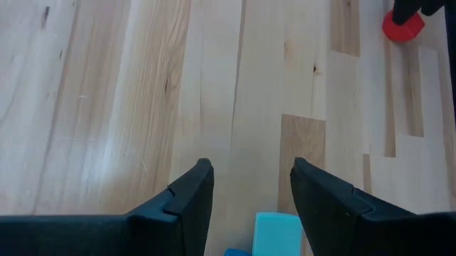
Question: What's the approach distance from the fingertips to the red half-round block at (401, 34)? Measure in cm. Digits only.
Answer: 17.0

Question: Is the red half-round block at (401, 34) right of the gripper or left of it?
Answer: right

